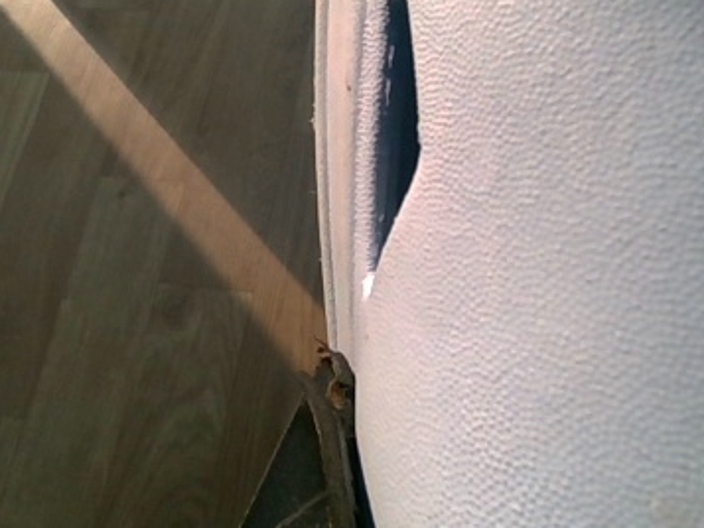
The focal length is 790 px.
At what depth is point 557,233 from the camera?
6.4cm

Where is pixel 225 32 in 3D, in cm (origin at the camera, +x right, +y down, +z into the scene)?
(-13.2, -24.2, 80.3)

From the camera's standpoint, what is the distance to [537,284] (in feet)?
0.211

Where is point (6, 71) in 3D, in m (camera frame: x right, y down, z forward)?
(-0.378, -0.210, 0.822)

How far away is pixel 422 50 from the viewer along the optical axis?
7.3 cm

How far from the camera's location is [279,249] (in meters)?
0.704

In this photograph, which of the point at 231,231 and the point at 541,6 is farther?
the point at 231,231

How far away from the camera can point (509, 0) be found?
2.62 inches

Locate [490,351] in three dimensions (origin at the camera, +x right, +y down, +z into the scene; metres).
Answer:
(0.011, 0.007, 0.067)

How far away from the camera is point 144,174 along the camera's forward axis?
75.2 centimetres

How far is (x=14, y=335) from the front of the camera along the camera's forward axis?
709 millimetres

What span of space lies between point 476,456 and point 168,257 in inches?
26.53

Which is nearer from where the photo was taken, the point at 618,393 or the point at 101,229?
the point at 618,393

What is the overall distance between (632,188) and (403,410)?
1.10 inches

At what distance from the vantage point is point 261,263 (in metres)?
0.701

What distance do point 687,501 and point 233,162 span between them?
0.706 metres

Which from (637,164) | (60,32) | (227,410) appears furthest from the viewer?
(60,32)

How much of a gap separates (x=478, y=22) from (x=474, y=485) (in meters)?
0.039

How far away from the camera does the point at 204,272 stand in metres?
0.705

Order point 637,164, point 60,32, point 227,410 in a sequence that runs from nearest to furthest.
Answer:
point 637,164 < point 227,410 < point 60,32

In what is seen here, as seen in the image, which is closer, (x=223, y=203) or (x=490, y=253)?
(x=490, y=253)
